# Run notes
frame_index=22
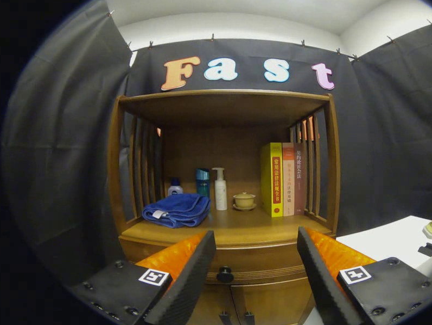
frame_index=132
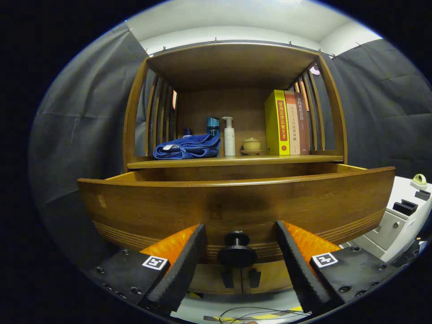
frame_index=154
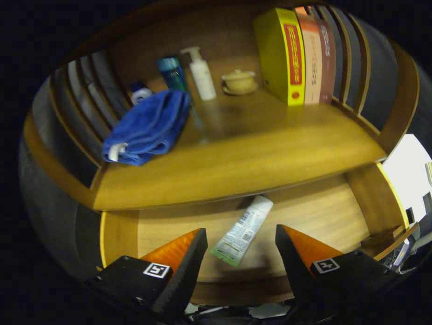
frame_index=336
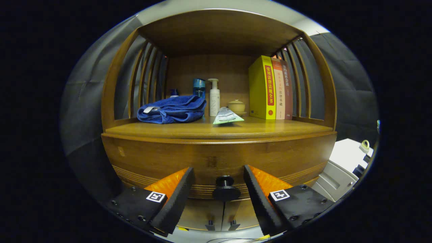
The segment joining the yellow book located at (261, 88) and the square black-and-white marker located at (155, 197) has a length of 0.425m.
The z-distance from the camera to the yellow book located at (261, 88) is 0.359m.
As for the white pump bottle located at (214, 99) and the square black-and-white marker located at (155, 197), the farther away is the white pump bottle.
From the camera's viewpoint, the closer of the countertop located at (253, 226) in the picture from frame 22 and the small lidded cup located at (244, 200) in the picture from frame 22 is the countertop.
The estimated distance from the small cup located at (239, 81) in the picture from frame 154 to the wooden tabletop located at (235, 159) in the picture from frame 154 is 0.267m.
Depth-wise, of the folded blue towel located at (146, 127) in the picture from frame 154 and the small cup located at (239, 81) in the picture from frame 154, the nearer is the folded blue towel.
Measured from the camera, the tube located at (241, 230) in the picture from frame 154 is 0.228m away.
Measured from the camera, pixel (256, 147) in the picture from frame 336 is 0.144m away.
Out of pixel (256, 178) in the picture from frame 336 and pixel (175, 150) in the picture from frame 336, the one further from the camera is pixel (175, 150) in the picture from frame 336.
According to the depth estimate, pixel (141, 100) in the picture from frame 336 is 0.289m from the camera.
